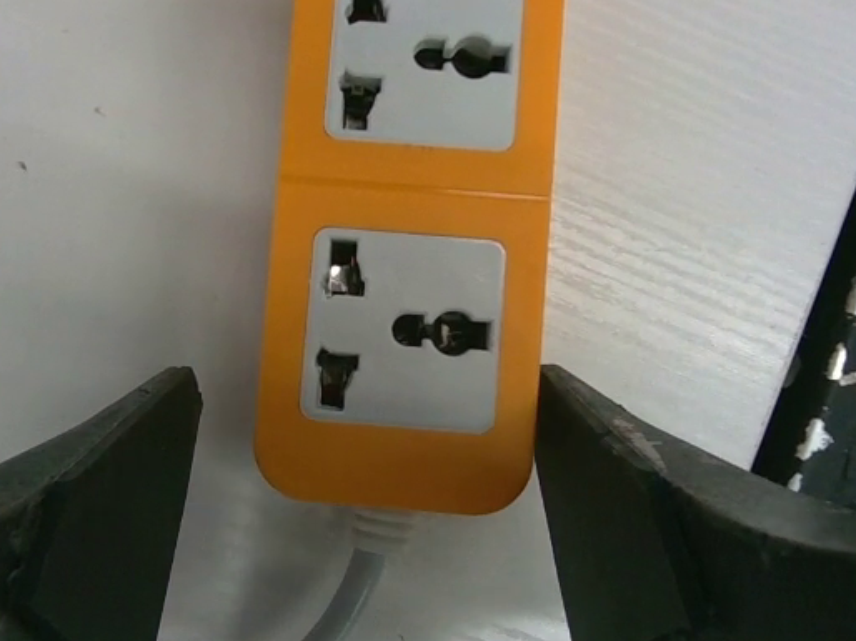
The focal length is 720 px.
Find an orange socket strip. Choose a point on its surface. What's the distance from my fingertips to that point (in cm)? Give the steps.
Where the fingertips would meet: at (363, 382), depth ≈ 14.9 cm
Orange socket strip: at (417, 157), depth ≈ 12.7 cm
Forward = object depth - fingertip depth = 12.7 - 14.9 = -2.2 cm
Right of the fingertips ≈ 1.0 cm
Down from the fingertips ≈ -4.2 cm
Straight-line distance = √(forward² + right² + down²) = √((-2.2)² + 1.0² + (-4.2)²) = 4.8 cm
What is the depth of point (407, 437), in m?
0.124
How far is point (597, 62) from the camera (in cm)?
15.9
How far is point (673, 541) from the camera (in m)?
0.078
